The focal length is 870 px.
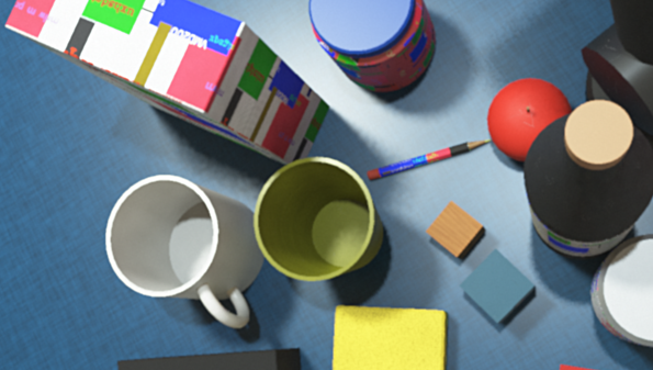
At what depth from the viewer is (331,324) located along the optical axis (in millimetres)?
728

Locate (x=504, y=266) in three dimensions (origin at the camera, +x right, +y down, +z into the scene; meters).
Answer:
(0.135, 0.062, 0.661)

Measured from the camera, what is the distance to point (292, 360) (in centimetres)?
70.7

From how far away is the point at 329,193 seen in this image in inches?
28.40

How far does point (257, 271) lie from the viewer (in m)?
0.75

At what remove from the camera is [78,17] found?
58.0cm

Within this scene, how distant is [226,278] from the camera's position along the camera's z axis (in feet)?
2.27

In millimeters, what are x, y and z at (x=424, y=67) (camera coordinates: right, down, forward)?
(82, -98, 730)

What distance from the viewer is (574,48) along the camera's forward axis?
0.71 meters

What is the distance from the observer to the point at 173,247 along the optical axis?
0.77 m

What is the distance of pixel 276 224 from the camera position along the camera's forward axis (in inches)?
26.58

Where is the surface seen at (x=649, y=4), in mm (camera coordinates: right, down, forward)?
(180, -100, 487)
